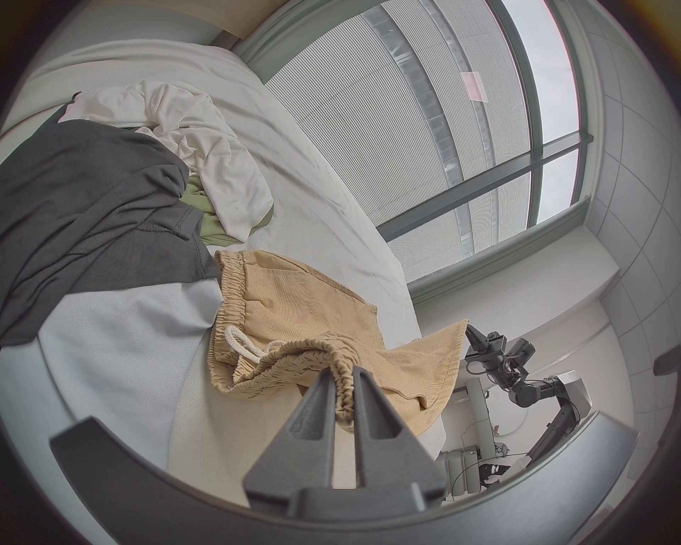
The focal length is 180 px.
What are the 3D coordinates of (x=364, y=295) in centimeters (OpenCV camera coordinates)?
(7.6, 6.9, 55.7)

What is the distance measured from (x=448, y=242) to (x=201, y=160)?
182.8 centimetres

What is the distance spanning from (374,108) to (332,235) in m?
0.942

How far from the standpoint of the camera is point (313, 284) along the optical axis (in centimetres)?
31.7

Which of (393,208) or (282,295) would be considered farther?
(393,208)

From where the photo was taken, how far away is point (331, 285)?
0.405m

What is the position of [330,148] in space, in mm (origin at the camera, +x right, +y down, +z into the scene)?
(-55, -780, 1019)

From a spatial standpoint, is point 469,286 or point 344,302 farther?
point 469,286

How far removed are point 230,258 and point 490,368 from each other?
22.99 inches

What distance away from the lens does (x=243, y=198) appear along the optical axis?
245mm

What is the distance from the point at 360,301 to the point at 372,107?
111.0 cm

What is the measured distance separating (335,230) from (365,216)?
667mm

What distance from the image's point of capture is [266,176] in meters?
0.357

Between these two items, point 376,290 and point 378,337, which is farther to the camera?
point 376,290

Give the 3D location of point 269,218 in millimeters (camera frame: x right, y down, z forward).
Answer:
(-127, -100, 315)

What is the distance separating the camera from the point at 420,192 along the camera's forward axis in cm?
129.9

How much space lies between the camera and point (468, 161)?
1087mm

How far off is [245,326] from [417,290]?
1946 millimetres

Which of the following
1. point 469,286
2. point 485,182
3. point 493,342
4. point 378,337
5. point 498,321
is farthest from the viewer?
point 469,286

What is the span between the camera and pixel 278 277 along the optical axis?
25.9 centimetres

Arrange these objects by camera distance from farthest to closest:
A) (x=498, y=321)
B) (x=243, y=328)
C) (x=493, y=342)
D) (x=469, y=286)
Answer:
(x=469, y=286) > (x=498, y=321) > (x=493, y=342) > (x=243, y=328)

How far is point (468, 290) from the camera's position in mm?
1825

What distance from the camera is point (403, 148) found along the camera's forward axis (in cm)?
103.9
